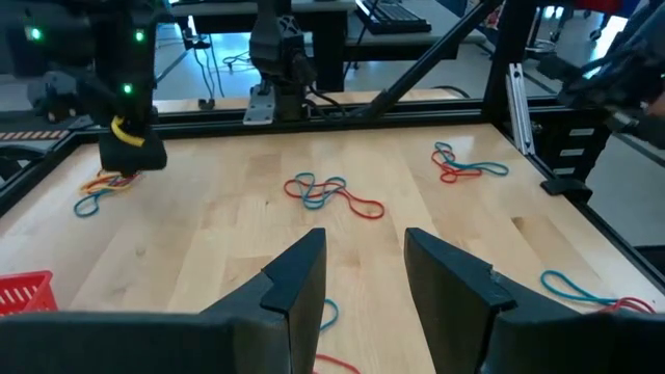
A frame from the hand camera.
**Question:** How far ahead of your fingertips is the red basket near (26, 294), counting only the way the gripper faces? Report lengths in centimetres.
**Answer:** 13.7

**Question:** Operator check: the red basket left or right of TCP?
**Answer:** left

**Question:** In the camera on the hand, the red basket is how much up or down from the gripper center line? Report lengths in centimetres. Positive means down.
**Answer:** +12.3

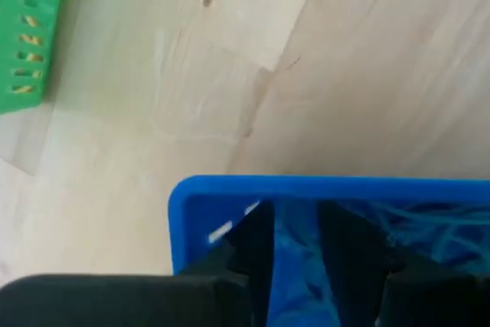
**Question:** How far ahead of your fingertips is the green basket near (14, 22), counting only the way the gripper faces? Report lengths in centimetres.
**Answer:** 2.7

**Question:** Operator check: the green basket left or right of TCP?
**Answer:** left

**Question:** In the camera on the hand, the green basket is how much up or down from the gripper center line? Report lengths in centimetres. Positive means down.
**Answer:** -6.9

